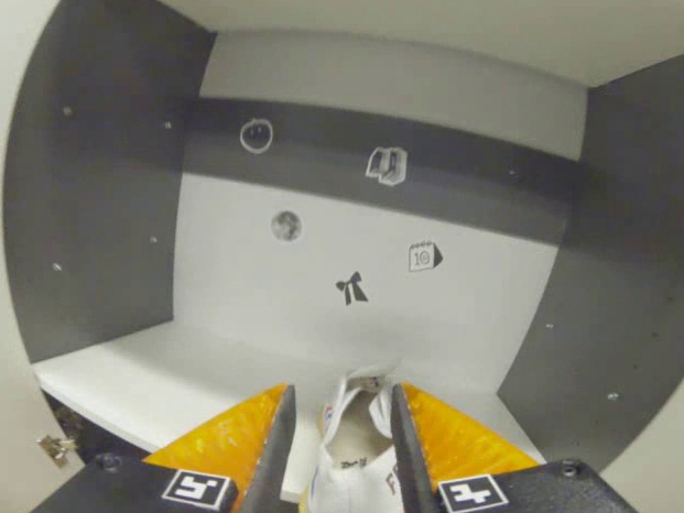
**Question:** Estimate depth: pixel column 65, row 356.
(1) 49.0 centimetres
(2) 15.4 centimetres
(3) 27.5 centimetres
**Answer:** 3

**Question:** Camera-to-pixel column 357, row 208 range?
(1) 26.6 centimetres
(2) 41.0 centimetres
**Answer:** 2

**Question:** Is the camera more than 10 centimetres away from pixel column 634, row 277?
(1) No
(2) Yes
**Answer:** 2

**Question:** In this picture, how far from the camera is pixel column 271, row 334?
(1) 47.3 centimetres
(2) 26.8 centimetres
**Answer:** 1

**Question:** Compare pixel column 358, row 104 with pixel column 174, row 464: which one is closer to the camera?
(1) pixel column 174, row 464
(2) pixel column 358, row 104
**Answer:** 1

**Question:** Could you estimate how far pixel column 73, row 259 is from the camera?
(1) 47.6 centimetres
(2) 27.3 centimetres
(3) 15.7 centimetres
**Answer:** 2

